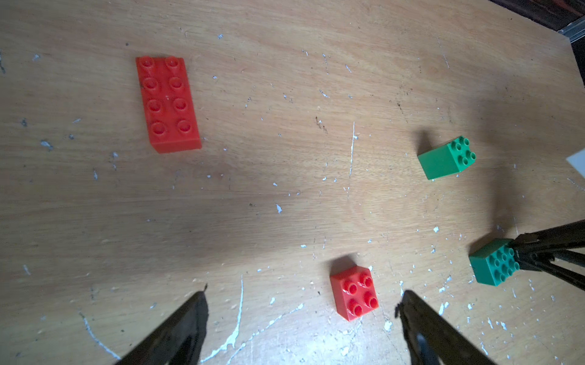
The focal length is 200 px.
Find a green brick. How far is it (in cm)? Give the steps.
Position in the image: (452, 157)
Opposite edges: (441, 146), (454, 173)
Size in pixels = √((454 − 441)² + (173 − 146)²) = 30 px
Actual size ≈ 3.1 cm
Depth = focal length × actual size / size in pixels = 200 × 3.1 / 30 = 20.7 cm
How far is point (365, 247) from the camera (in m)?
0.209
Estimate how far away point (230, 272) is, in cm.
16.3
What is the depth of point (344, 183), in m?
0.214
